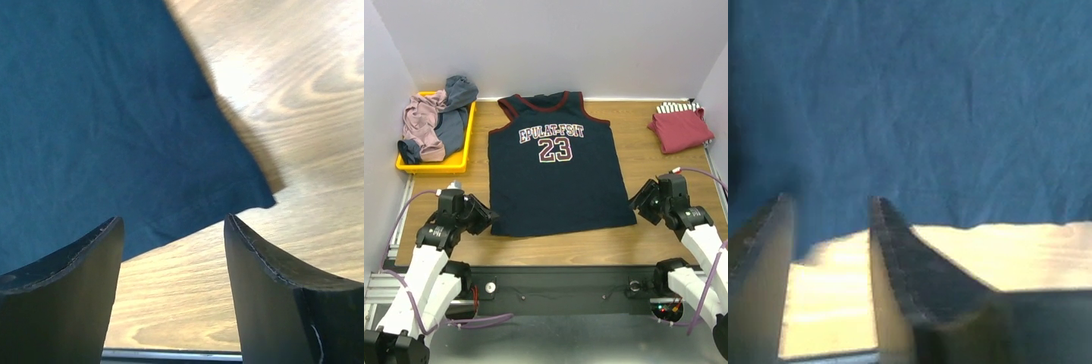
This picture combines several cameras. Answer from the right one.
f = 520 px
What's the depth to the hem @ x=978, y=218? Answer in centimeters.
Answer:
~38.3 centimeters
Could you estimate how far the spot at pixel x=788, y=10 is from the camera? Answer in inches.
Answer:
~7.9 inches
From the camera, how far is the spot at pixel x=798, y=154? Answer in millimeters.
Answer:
~229 millimeters
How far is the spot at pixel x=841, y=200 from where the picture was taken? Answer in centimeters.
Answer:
~27.1 centimeters
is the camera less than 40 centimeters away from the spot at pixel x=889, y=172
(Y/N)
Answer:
Y
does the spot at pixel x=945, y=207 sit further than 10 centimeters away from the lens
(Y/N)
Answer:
Y
